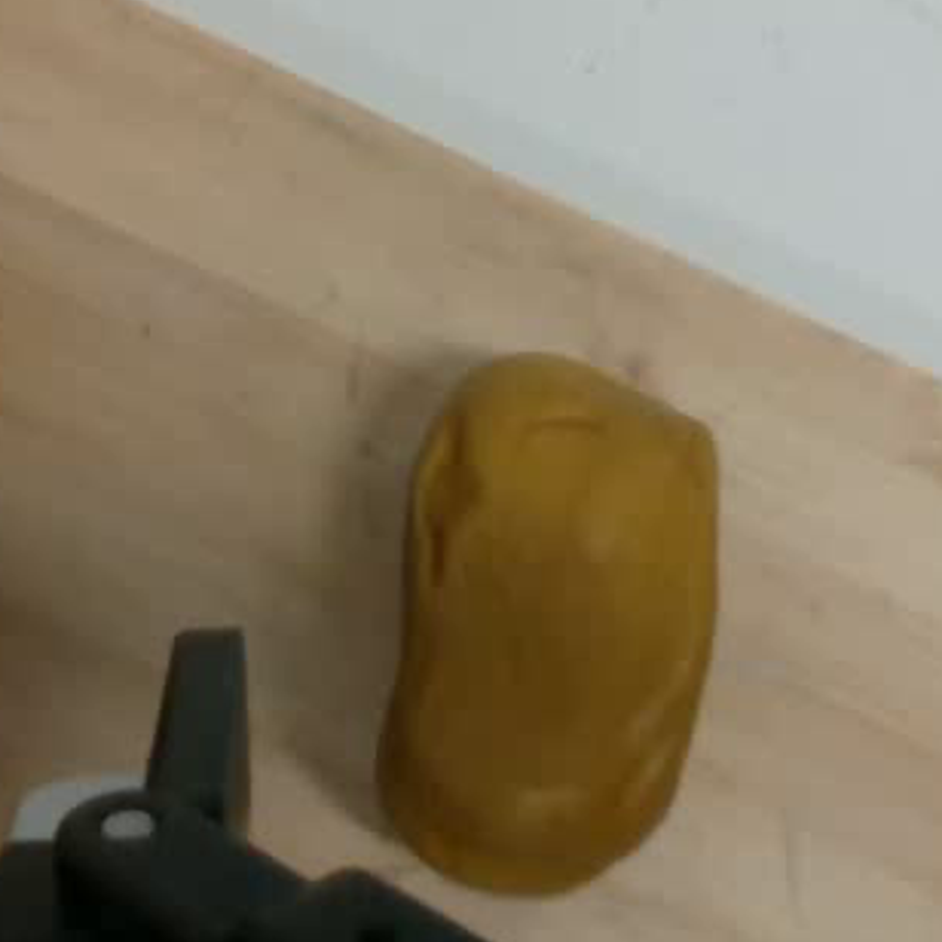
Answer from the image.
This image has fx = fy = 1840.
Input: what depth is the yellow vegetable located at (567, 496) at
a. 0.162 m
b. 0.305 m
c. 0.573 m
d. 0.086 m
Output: b. 0.305 m
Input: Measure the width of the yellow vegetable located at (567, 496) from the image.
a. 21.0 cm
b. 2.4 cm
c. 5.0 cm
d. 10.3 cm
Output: c. 5.0 cm
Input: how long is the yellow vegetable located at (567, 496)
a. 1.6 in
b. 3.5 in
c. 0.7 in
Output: b. 3.5 in
